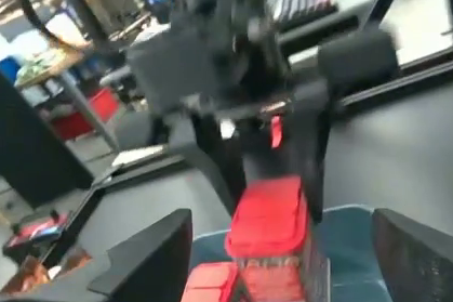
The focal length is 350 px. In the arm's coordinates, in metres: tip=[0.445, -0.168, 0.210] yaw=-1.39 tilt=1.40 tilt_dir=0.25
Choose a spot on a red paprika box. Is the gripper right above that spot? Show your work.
Red paprika box: at (271, 248)
Spot straight below the gripper: below the picture
Error right in the picture ≈ -0.025 m
Error up in the picture ≈ 0.057 m
Picture right, in the arm's axes = (cos(yaw), sin(yaw)) = (cos(-1.39), sin(-1.39)) = (0.180, -0.984)
Picture up, in the arm's axes = (-sin(yaw), cos(yaw)) = (0.984, 0.180)
Move = error right * picture right + error up * picture up = -0.025 * (0.180, -0.984) + 0.057 * (0.984, 0.180) = (0.052, 0.035) m
Goal = tip + move = (0.445, -0.168) + (0.052, 0.035) = (0.497, -0.133) m
Length of the move = sqrt(0.052^2 + 0.035^2) = 0.063 m
Lined up (within 0.02 m)? 0.063 >= 0.02, so no
